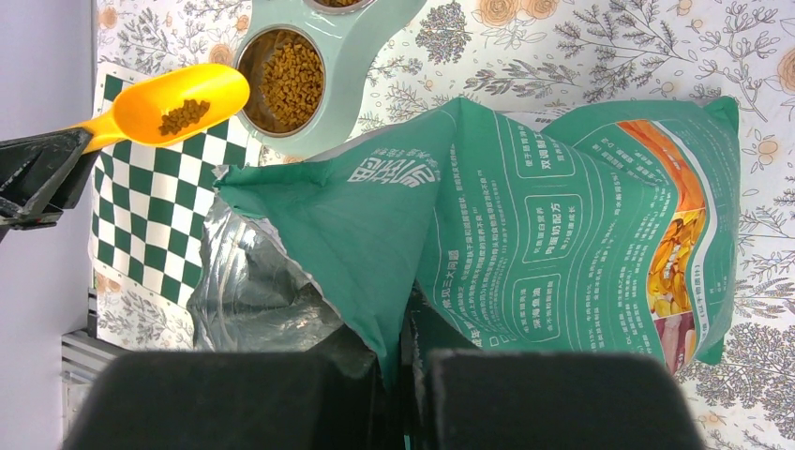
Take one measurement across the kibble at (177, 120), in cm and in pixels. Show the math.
Physical size: about 5.0 cm
Opposite edges: (160, 133), (205, 101)
Size in the image = sqrt((205 - 160)^2 + (133 - 101)^2) = 55 px
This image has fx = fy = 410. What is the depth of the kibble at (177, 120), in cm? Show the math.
Distance = focal length * physical size / size in the image = 410 * 5.0 / 55 = 37.3 cm
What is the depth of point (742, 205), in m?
0.351
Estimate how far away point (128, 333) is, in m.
0.657
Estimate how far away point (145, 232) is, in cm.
60.8
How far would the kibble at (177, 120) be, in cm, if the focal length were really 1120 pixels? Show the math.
Distance = focal length * physical size / size in the image = 1120 * 5.0 / 55 = 101.8 cm
